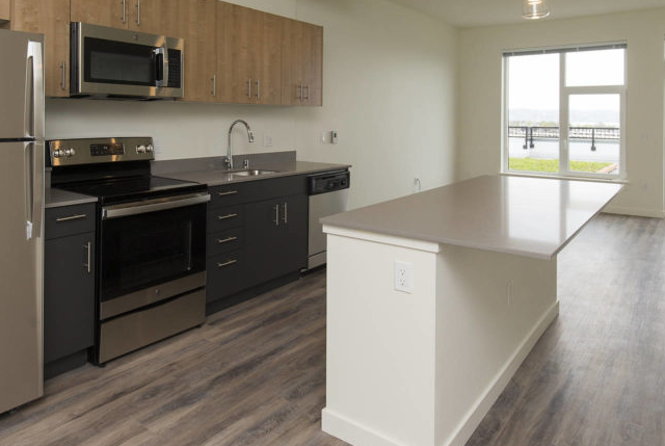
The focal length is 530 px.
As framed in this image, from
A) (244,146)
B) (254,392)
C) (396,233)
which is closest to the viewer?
(396,233)

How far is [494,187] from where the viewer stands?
347cm

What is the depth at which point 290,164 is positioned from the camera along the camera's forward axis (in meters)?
4.82

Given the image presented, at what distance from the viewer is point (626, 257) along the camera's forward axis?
5.61 m

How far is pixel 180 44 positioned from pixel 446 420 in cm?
257

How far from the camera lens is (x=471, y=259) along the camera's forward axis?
228 cm

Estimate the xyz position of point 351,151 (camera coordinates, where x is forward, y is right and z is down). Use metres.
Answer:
(5.92, 0.19, -0.81)

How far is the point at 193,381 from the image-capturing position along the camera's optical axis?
8.82 ft

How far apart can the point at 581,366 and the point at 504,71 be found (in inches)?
253

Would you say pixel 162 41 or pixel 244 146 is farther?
pixel 244 146

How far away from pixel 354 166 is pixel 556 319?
280 centimetres

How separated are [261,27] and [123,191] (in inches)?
75.8

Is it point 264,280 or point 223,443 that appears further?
point 264,280

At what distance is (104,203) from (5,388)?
3.09 ft

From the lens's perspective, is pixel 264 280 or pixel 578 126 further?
pixel 578 126

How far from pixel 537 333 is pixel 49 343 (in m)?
2.77

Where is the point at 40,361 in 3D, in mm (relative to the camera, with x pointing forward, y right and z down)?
(2308, -1331, 629)

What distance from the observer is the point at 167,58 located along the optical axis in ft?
10.2

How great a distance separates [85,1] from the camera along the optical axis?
268cm

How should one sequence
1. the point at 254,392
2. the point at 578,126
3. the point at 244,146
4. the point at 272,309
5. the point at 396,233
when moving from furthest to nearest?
the point at 578,126 → the point at 244,146 → the point at 272,309 → the point at 254,392 → the point at 396,233

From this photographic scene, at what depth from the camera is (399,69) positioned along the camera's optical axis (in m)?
6.84

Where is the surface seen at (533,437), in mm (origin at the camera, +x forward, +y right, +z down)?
(2448, 811, 875)

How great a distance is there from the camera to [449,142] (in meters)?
8.71
